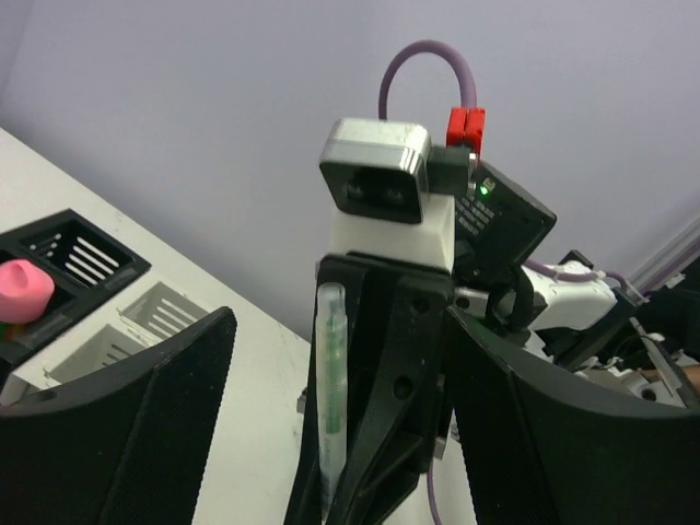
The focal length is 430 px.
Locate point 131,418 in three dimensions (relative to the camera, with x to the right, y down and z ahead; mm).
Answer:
(-43, 29, 81)

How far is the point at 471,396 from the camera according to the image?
0.112 meters

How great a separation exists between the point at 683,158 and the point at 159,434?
75.9cm

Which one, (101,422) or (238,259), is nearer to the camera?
(101,422)

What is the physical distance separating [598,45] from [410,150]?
57.8 centimetres

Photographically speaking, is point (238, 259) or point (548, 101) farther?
point (238, 259)

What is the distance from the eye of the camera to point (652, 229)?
0.658m

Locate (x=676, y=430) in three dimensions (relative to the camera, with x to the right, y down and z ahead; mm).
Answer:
(34, 18, 45)

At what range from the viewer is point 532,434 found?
7.5 cm

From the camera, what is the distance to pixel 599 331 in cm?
47.6

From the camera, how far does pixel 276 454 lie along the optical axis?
1.799ft

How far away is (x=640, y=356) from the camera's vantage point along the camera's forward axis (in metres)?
0.788

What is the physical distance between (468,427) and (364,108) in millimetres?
609

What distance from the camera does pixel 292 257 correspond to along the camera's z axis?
76.4 centimetres

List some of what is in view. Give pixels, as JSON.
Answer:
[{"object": "clear plastic-barrelled green pen", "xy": [330, 405]}]

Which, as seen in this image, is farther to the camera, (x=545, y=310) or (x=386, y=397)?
(x=545, y=310)

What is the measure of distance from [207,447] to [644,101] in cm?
70.7

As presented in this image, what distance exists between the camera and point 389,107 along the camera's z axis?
64.7cm
